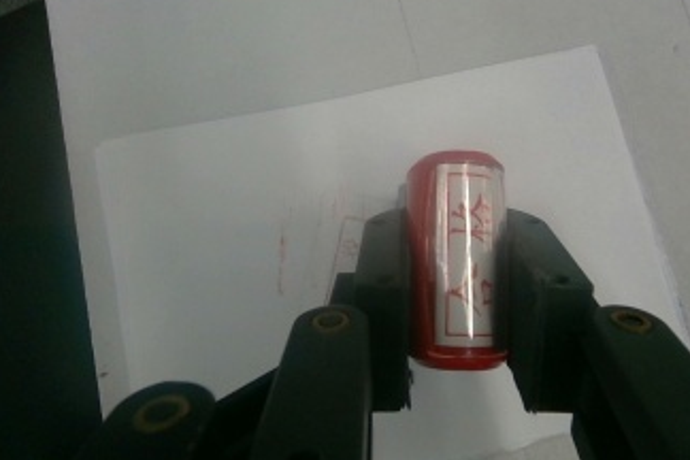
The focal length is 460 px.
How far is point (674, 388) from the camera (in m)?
0.057
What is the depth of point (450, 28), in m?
0.147
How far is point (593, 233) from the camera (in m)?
0.132
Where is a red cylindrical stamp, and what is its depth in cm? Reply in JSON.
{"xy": [456, 186], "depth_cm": 9.5}
